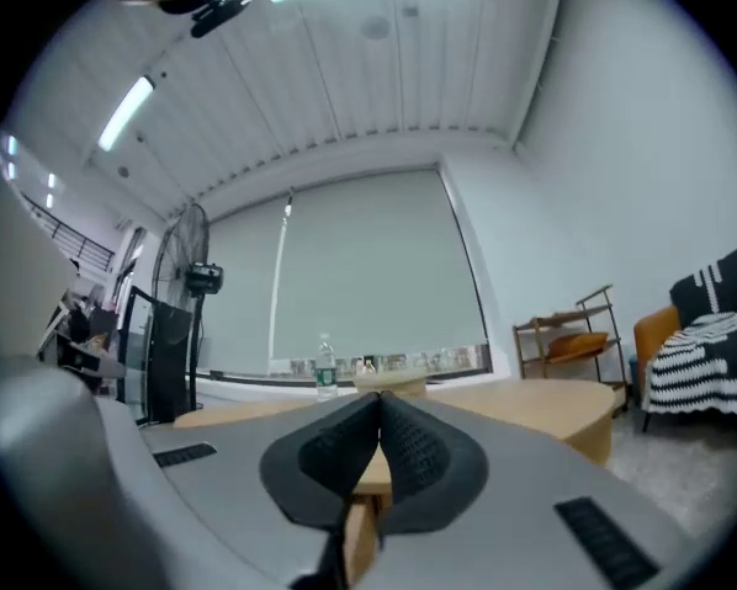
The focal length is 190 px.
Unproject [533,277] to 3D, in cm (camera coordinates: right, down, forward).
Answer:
(128.6, -14.1, 116.0)

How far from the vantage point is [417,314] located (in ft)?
4.797

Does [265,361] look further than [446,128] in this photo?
No

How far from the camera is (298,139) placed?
1.864 metres

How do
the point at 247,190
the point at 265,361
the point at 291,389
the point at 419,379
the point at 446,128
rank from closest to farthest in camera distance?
1. the point at 419,379
2. the point at 291,389
3. the point at 265,361
4. the point at 446,128
5. the point at 247,190

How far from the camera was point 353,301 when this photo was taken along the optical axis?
1589 millimetres

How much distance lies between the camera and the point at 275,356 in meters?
1.542

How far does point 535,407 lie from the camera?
0.914 ft

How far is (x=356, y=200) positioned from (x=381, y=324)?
1.419m

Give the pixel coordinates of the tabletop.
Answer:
[535,408]

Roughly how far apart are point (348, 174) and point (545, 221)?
2.275 metres

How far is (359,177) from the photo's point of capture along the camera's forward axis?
210.6 centimetres

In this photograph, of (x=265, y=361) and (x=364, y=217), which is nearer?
(x=265, y=361)

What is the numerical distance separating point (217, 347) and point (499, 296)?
2.690 m

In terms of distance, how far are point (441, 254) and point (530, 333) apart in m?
0.975

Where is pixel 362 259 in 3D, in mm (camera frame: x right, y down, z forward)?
(-52, -331, 1707)

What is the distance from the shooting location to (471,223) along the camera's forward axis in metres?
1.430

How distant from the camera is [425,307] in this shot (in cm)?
146.9
